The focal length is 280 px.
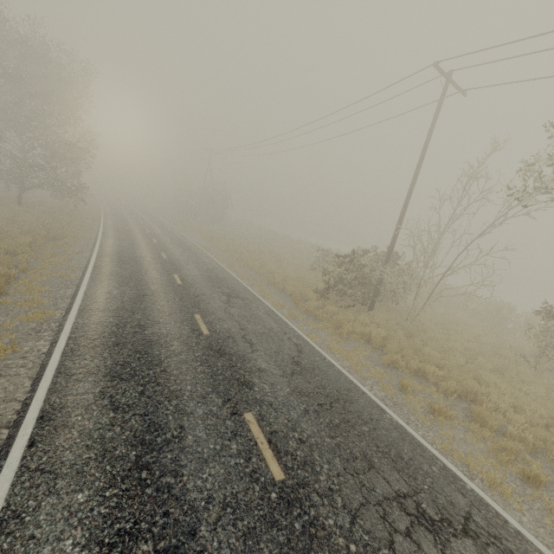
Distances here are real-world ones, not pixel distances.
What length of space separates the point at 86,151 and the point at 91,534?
2834cm

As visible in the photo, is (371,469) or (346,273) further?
(346,273)

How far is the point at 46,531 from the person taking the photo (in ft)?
10.8

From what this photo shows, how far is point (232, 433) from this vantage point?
5.14 metres

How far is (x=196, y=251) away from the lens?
70.2 ft

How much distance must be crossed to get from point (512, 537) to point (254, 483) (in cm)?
419

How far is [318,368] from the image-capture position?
8.17m

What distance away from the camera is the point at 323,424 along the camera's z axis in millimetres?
5863

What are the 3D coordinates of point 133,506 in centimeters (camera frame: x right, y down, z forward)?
(-191, 306, 369)

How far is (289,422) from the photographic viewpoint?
224 inches

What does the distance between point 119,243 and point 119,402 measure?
52.0ft

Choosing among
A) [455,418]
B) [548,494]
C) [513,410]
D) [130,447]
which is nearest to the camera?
[130,447]

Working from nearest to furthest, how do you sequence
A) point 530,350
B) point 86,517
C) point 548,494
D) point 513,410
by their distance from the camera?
point 86,517
point 548,494
point 513,410
point 530,350

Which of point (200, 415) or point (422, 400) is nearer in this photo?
point (200, 415)

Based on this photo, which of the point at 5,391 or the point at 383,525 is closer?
the point at 383,525

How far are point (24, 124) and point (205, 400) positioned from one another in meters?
28.4

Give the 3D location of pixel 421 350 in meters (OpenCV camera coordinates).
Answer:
(6.11, 3.08, 11.67)

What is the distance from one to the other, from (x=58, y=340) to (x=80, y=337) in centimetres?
45

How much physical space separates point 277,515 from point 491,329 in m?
17.8

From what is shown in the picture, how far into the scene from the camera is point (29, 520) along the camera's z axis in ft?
11.0

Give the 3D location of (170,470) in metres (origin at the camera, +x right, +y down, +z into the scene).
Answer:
(-1.62, 2.96, 4.24)

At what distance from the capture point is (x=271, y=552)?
3.47 meters

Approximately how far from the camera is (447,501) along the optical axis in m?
4.75
